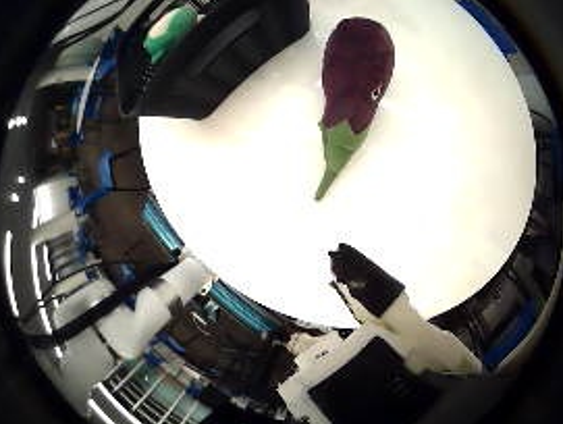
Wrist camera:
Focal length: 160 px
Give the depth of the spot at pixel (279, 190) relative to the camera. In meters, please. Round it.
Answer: 0.23 m
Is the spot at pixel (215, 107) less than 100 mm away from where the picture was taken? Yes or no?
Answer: No
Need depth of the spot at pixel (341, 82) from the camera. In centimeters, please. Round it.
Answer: 11 cm
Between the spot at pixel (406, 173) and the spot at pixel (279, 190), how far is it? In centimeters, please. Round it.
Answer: 18 cm
